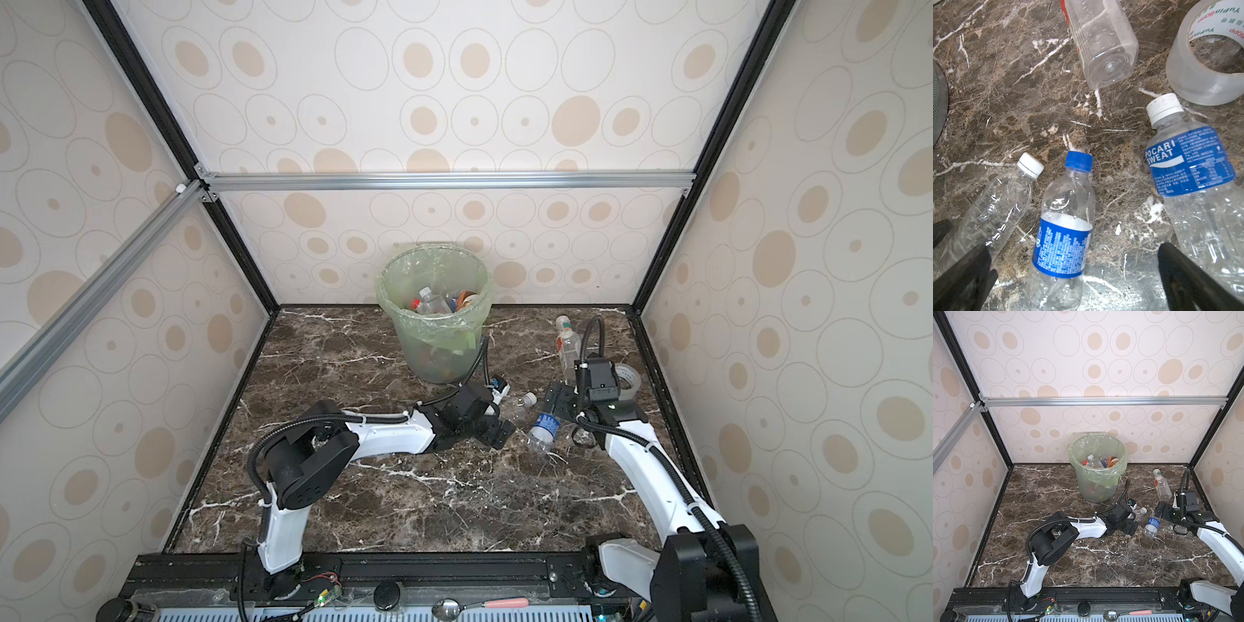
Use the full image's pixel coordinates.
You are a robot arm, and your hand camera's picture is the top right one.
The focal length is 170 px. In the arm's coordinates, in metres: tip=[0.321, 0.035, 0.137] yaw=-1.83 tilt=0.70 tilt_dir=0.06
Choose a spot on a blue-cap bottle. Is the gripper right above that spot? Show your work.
Blue-cap bottle: at (1065, 215)
Going straight down, the gripper lands at: (1093, 222)
Gap right in the picture ≈ -0.025 m
Gap up in the picture ≈ 0.009 m
Picture right, in the arm's axes = (cos(yaw), sin(yaw)) = (cos(-1.83), sin(-1.83)) = (-0.256, -0.967)
Picture up, in the arm's axes = (-sin(yaw), cos(yaw)) = (0.967, -0.256)
Move = gap right × picture right + gap up × picture up = -0.025 × (-0.256, -0.967) + 0.009 × (0.967, -0.256) = (0.015, 0.022) m
Target = tip + move = (0.321, 0.035) + (0.015, 0.022) = (0.336, 0.057) m
Distance to move = √(0.015² + 0.022²) = 0.027 m
Lined up (within 0.02 m)? 0.027 ≥ 0.02, so no
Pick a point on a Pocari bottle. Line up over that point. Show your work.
Pocari bottle: at (1202, 201)
Going straight down, the gripper lands at: (1093, 222)
Gap right in the picture ≈ 0.091 m
Gap up in the picture ≈ 0.022 m
Picture right, in the arm's axes = (cos(yaw), sin(yaw)) = (cos(-1.83), sin(-1.83)) = (-0.256, -0.967)
Picture up, in the arm's axes = (-sin(yaw), cos(yaw)) = (0.967, -0.256)
Move = gap right × picture right + gap up × picture up = 0.091 × (-0.256, -0.967) + 0.022 × (0.967, -0.256) = (-0.002, -0.094) m
Target = tip + move = (0.321, 0.035) + (-0.002, -0.094) = (0.319, -0.059) m
Distance to move = √((-0.002)² + (-0.094)²) = 0.094 m
Already lined up (within 0.02 m)? 0.094 ≥ 0.02, so no
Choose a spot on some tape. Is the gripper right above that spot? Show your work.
Tape: at (1202, 88)
Going straight down, the gripper lands at: (1093, 222)
Gap right in the picture ≈ 0.114 m
Gap up in the picture ≈ 0.127 m
Picture right, in the arm's axes = (cos(yaw), sin(yaw)) = (cos(-1.83), sin(-1.83)) = (-0.256, -0.967)
Picture up, in the arm's axes = (-sin(yaw), cos(yaw)) = (0.967, -0.256)
Move = gap right × picture right + gap up × picture up = 0.114 × (-0.256, -0.967) + 0.127 × (0.967, -0.256) = (0.094, -0.143) m
Target = tip + move = (0.321, 0.035) + (0.094, -0.143) = (0.415, -0.108) m
Distance to move = √(0.094² + (-0.143)²) = 0.171 m
Lined up (within 0.02 m)? 0.171 ≥ 0.02, so no
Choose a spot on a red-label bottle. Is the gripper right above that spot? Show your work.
Red-label bottle: at (1103, 39)
Going straight down, the gripper lands at: (1093, 222)
Gap right in the picture ≈ 0.018 m
Gap up in the picture ≈ 0.175 m
Picture right, in the arm's axes = (cos(yaw), sin(yaw)) = (cos(-1.83), sin(-1.83)) = (-0.256, -0.967)
Picture up, in the arm's axes = (-sin(yaw), cos(yaw)) = (0.967, -0.256)
Move = gap right × picture right + gap up × picture up = 0.018 × (-0.256, -0.967) + 0.175 × (0.967, -0.256) = (0.165, -0.062) m
Target = tip + move = (0.321, 0.035) + (0.165, -0.062) = (0.486, -0.027) m
Distance to move = √(0.165² + (-0.062)²) = 0.176 m
Lined up (within 0.02 m)? 0.176 ≥ 0.02, so no
